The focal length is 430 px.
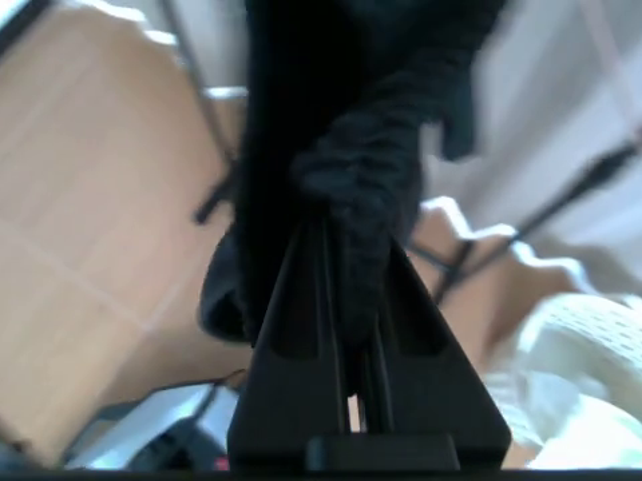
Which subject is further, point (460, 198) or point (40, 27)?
point (40, 27)

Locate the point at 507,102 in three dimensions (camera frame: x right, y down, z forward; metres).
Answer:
(0.387, -0.286, 0.902)

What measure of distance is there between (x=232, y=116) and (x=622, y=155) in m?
1.289

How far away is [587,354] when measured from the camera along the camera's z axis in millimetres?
1198

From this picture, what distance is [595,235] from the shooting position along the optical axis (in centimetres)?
113.5

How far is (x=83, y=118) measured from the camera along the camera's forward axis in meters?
1.561

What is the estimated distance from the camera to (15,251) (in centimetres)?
138.6

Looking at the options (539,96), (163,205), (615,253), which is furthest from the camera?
(163,205)

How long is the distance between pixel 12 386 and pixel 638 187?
5.572 feet

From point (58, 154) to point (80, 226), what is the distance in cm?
31.3

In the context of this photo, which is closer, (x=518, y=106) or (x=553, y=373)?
(x=518, y=106)

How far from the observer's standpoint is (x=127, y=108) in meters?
1.572

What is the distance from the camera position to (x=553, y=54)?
74.3cm

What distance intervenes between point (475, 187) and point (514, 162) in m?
0.203

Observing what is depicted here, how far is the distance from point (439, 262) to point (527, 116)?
558 millimetres

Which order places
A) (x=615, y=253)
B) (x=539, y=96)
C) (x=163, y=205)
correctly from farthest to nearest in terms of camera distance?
1. (x=163, y=205)
2. (x=615, y=253)
3. (x=539, y=96)

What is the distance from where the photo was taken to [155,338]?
1284 millimetres

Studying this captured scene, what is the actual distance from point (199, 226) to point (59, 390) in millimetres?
637

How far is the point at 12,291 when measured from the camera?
134.2 centimetres

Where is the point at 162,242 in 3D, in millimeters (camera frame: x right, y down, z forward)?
(-512, 8, 1387)

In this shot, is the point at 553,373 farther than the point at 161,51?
No

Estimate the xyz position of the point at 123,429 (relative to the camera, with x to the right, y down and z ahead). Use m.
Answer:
(-0.426, 0.410, 0.914)

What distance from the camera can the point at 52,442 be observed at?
1192 millimetres
